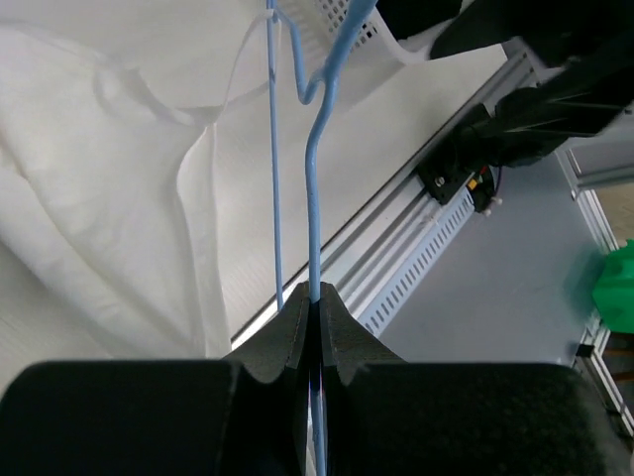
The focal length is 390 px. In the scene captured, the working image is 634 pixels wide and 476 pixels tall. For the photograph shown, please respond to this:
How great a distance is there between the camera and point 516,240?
0.653m

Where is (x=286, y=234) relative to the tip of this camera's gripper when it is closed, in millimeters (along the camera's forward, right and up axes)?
(265, -33, 27)

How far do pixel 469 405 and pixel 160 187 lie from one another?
35.8cm

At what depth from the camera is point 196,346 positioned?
0.356m

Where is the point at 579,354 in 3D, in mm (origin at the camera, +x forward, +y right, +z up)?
(727, 491, -208)

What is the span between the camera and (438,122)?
56.8 centimetres

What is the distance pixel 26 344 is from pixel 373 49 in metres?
0.419

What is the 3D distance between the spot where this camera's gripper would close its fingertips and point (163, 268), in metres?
0.238

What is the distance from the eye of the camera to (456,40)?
0.267 metres

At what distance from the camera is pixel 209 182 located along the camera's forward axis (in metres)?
0.374

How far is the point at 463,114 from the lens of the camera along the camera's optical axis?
602 millimetres

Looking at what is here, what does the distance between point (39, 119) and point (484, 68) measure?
0.639 m

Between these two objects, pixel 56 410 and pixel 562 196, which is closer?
pixel 56 410

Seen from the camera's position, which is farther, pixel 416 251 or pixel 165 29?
pixel 416 251

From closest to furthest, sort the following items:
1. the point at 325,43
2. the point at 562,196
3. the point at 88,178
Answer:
the point at 88,178, the point at 325,43, the point at 562,196

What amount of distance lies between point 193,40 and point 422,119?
1.052ft

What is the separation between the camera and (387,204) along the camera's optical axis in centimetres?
49.9

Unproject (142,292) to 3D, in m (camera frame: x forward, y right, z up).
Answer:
(0.334, -0.153, -0.041)

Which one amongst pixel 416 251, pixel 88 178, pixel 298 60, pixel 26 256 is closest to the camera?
pixel 26 256

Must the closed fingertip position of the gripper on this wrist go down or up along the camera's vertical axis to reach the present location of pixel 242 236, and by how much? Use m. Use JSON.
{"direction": "up", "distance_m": 0.025}

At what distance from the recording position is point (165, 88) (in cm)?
35.9

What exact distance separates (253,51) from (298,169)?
0.133 m

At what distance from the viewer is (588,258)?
791 mm

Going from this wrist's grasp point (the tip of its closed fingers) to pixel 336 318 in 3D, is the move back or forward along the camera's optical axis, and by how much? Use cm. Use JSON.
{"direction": "back", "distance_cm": 4.6}

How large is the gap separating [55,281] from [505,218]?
0.621 metres

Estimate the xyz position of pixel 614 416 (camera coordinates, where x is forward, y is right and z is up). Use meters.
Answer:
(0.755, 0.580, -0.337)

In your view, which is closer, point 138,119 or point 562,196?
point 138,119
